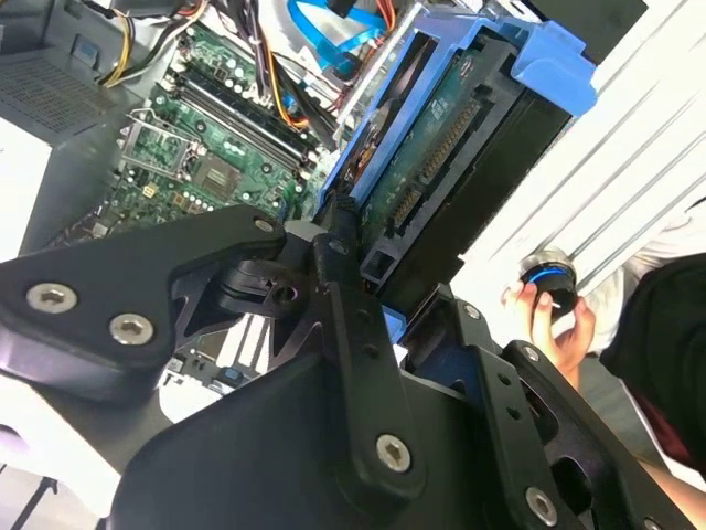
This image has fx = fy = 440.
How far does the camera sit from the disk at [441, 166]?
About 11.3 cm.
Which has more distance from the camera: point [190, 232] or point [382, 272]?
Point [382, 272].
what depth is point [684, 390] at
About 73.4 cm.
